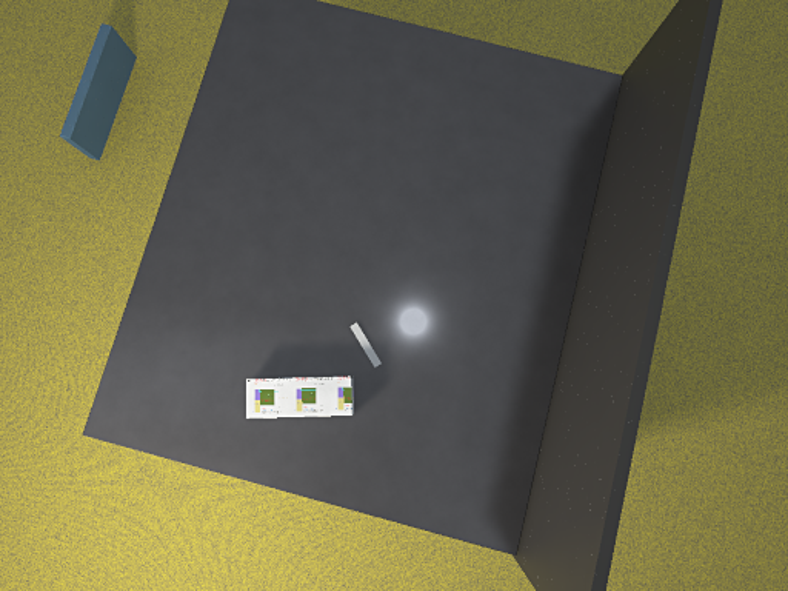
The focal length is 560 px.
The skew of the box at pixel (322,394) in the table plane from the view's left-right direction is 2 deg.
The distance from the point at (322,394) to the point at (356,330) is 157 mm.
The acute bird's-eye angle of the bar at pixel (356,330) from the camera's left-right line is 58 deg.
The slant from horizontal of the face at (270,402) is 0 deg.
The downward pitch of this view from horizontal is 82 deg.
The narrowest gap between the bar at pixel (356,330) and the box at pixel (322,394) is 48 mm.
